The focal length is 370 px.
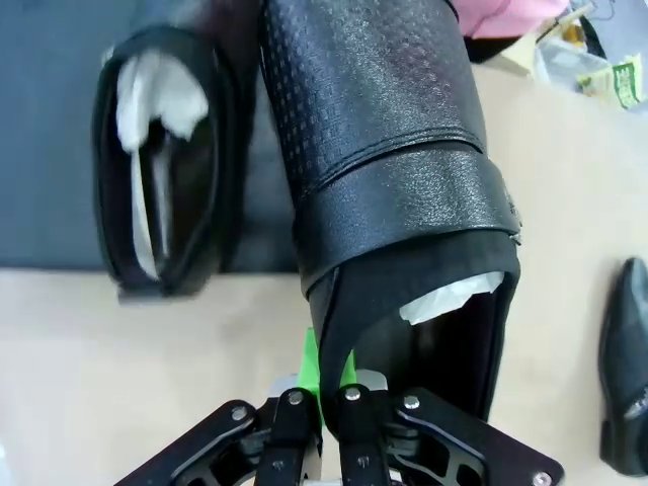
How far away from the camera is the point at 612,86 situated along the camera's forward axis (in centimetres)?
116.5

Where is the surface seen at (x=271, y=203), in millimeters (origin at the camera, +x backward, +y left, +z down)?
(-239, 36, -30)

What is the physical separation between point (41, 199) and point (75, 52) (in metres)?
0.116

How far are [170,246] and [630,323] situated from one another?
1.467 feet

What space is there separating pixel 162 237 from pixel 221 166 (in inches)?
2.88

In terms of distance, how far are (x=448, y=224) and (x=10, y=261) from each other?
12.78 inches

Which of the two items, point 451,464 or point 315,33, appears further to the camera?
point 315,33

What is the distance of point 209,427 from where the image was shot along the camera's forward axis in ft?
0.298

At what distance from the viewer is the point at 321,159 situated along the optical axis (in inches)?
4.27

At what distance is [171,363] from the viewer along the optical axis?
0.293 m

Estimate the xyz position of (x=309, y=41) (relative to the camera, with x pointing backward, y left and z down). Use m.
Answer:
(-0.111, 0.006, -0.070)

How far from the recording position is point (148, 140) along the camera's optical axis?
0.186 metres

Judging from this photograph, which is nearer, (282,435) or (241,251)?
(282,435)

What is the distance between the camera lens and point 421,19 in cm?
10.5

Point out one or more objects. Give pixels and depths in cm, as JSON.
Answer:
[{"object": "stand shoe", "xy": [162, 172], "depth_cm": 19.7}]

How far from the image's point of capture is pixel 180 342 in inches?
11.64

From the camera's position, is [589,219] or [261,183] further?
[589,219]

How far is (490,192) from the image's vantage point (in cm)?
9.8
